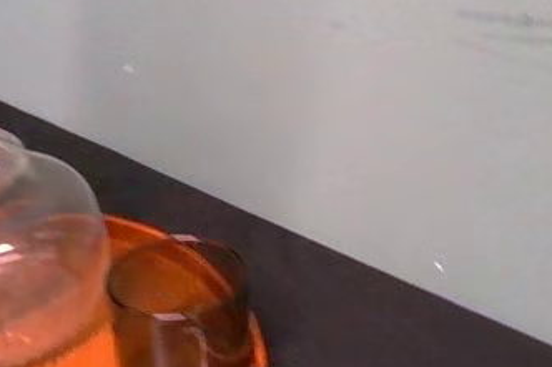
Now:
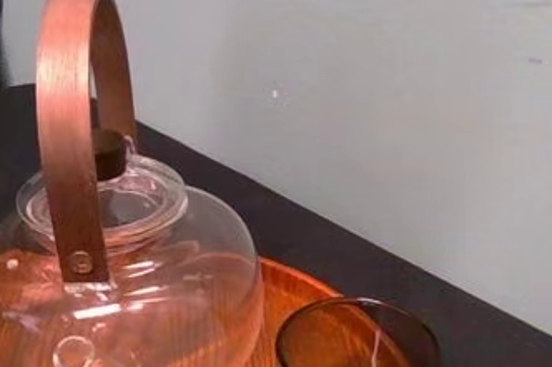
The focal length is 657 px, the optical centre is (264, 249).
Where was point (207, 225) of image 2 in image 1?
[49, 184]
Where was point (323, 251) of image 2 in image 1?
[178, 211]
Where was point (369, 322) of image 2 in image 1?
[195, 256]
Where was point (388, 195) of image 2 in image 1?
[234, 155]
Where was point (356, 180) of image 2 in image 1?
[206, 144]
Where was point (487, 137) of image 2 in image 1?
[307, 95]
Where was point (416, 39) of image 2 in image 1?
[241, 10]
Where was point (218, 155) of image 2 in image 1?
[84, 131]
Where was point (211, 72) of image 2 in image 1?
[70, 51]
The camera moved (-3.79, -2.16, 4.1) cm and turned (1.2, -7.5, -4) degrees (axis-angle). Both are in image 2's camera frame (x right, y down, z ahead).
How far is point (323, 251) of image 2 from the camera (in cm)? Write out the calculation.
Same point in image 1: (178, 211)
Lens distortion: small
Without the rotation = (178, 211) rotated by (-1.2, 7.5, 4) degrees = (267, 222)
Parallax in x = 267 - 323 = -56 px
Pixels from centre = 267 - 264 = 3 px
Depth = (focal length * move right - pixels from centre * move ahead) / parallax = (657 * (-3.79) - 3 * 4.1) / (-56) = (-2490.03 - 12.3) / (-56) = -2502.33 / (-56) = 44.7 cm
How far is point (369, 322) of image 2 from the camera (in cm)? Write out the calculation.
Same point in image 1: (195, 256)
Lens distortion: small
Without the rotation = (195, 256) rotated by (-1.2, 7.5, 4) degrees = (280, 268)
Parallax in x = 280 - 369 = -89 px
Pixels from centre = 280 - 264 = 16 px
Depth = (focal length * move right - pixels from centre * move ahead) / parallax = (657 * (-3.79) - 16 * 4.1) / (-89) = (-2490.03 - 65.6) / (-89) = -2555.63 / (-89) = 28.7 cm
